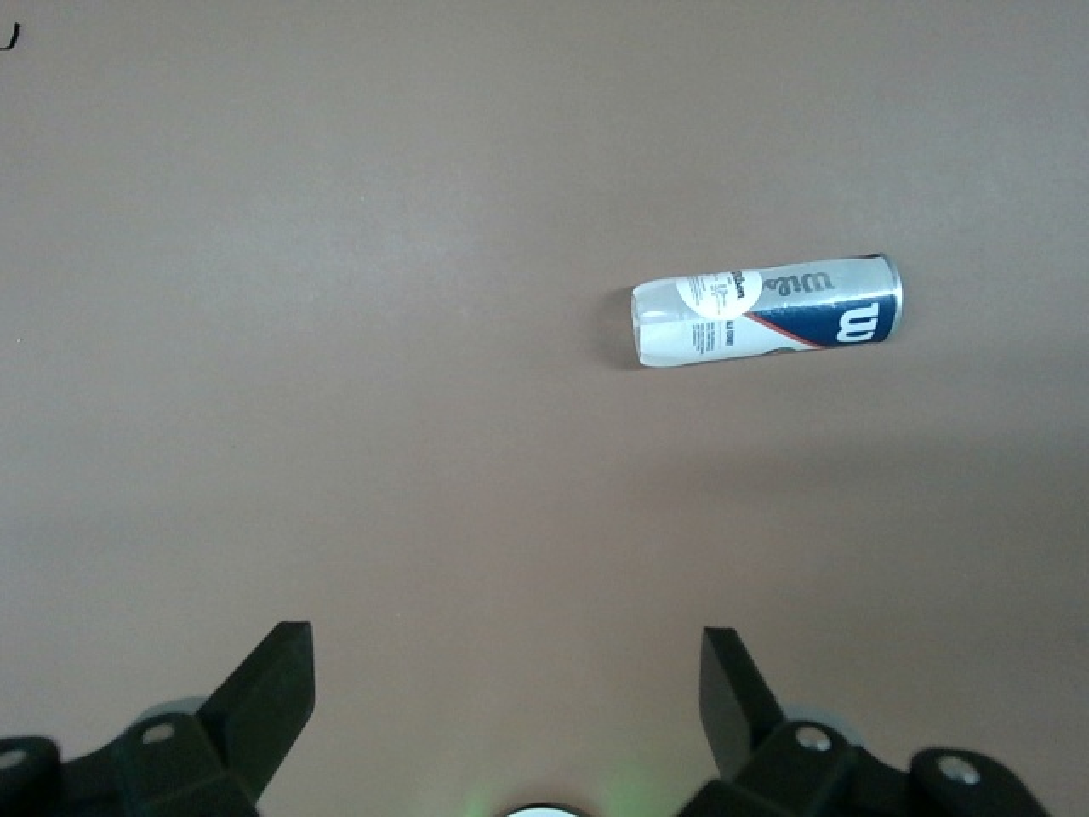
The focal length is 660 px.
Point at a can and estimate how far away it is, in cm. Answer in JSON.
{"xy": [841, 302], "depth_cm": 53.0}
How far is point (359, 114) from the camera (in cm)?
58.8
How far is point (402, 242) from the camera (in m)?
0.61
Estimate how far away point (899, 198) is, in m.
0.58
